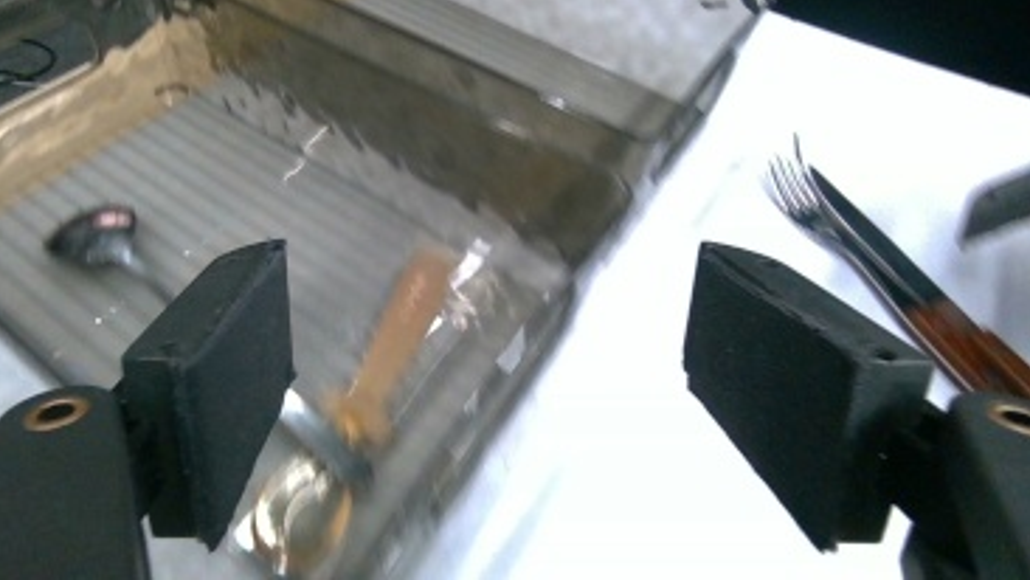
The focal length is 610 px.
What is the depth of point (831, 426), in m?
0.069
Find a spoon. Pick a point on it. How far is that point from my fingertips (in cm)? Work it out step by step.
Where the fingertips would meet: pixel (491, 277), depth ≈ 11.2 cm
Spoon: pixel (91, 240), depth ≈ 25.9 cm
Ahead = object depth - fingertip depth = 25.9 - 11.2 = 14.7 cm
Right of the fingertips ≈ -15.7 cm
Down from the fingertips ≈ -0.7 cm
Total distance = √(ahead² + right² + down²) = √(14.7² + (-15.7)² + (-0.7)²) = 21.5 cm
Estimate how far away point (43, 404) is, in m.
0.064
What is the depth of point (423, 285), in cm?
26.3
